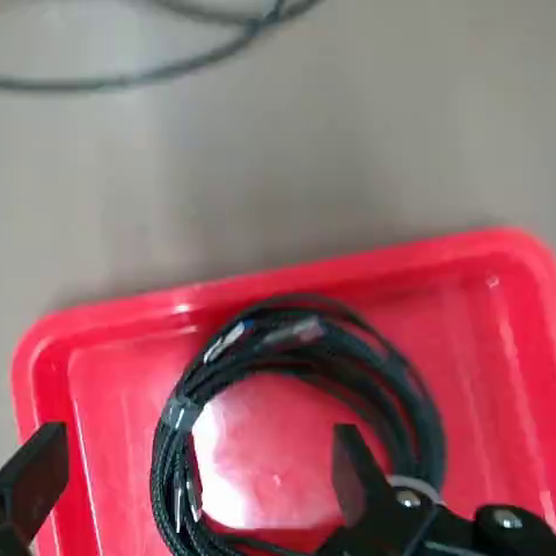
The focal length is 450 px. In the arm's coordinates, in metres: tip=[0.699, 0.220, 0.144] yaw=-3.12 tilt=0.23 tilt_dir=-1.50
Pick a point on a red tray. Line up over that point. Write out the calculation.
Red tray: at (474, 306)
Going straight down, the gripper lands at: (219, 389)
Error right in the image ≈ 0.165 m
Error up in the image ≈ 0.049 m
Image right, in the arm's axes = (cos(yaw), sin(yaw)) = (cos(-3.12), sin(-3.12)) = (-1.000, -0.022)
Image up, in the arm's axes = (-sin(yaw), cos(yaw)) = (0.022, -1.000)
Move = error right * image right + error up * image up = 0.165 * (-1.000, -0.022) + 0.049 * (0.022, -1.000) = (-0.164, -0.053) m
New position = tip + move = (0.699, 0.220) + (-0.164, -0.053) = (0.535, 0.167) m
Distance to move = sqrt((-0.164)^2 + (-0.053)^2) = 0.172 m
Lined up already (within 0.02 m)? 0.172 >= 0.02, so no
